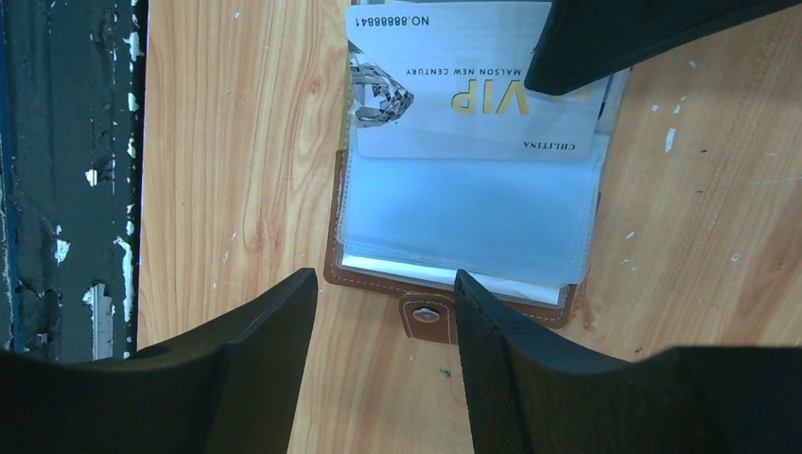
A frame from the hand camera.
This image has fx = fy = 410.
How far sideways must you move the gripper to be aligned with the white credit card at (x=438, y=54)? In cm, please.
Estimate: 2.0 centimetres to the right.
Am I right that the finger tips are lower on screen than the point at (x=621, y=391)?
No.
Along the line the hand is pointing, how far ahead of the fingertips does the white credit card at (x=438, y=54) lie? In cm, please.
It's 5.2 centimetres.
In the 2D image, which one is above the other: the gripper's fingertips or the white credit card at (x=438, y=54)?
In the 2D image, the white credit card at (x=438, y=54) is above the gripper's fingertips.
